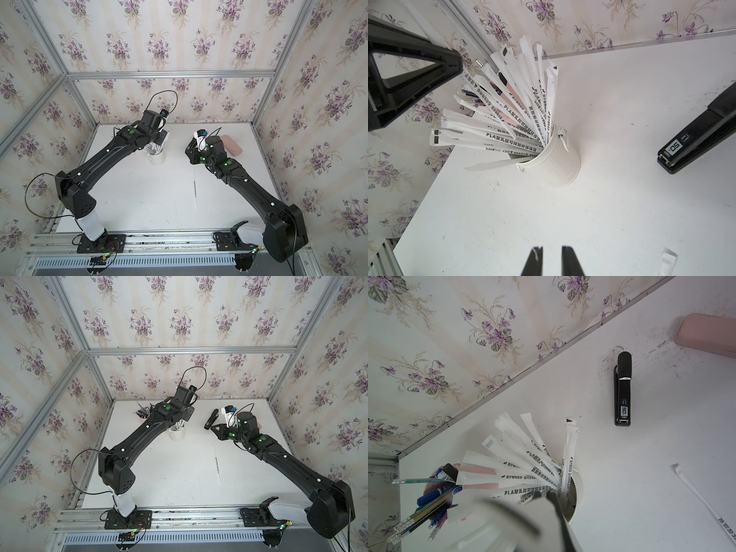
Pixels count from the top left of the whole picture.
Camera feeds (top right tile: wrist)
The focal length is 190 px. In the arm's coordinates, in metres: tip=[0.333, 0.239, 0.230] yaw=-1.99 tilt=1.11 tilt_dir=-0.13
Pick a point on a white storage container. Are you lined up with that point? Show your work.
White storage container: pixel (553, 161)
Going straight down, the gripper lands at: (627, 271)
Offset right in the picture ≈ -0.067 m
Offset up in the picture ≈ 0.136 m
Picture right, in the arm's axes = (cos(yaw), sin(yaw)) = (cos(-1.99), sin(-1.99)) = (-0.407, -0.913)
Picture up, in the arm's axes = (-sin(yaw), cos(yaw)) = (0.913, -0.407)
Move = offset right × picture right + offset up × picture up = -0.067 × (-0.407, -0.913) + 0.136 × (0.913, -0.407) = (0.151, 0.006) m
New position = tip + move = (0.333, 0.239) + (0.151, 0.006) = (0.484, 0.245) m
Length of the move = √(0.151² + 0.006²) = 0.151 m
Lined up (within 0.02 m)? 0.151 ≥ 0.02, so no
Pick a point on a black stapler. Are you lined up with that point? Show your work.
Black stapler: pixel (712, 121)
Going straight down, the gripper lands at: (627, 271)
Offset right in the picture ≈ 0.148 m
Offset up in the picture ≈ 0.158 m
Picture right, in the arm's axes = (cos(yaw), sin(yaw)) = (cos(-1.99), sin(-1.99)) = (-0.407, -0.913)
Picture up, in the arm's axes = (-sin(yaw), cos(yaw)) = (0.913, -0.407)
Move = offset right × picture right + offset up × picture up = 0.148 × (-0.407, -0.913) + 0.158 × (0.913, -0.407) = (0.084, -0.199) m
New position = tip + move = (0.333, 0.239) + (0.084, -0.199) = (0.417, 0.040) m
Length of the move = √(0.084² + (-0.199)²) = 0.216 m
Lined up (within 0.02 m)? 0.216 ≥ 0.02, so no
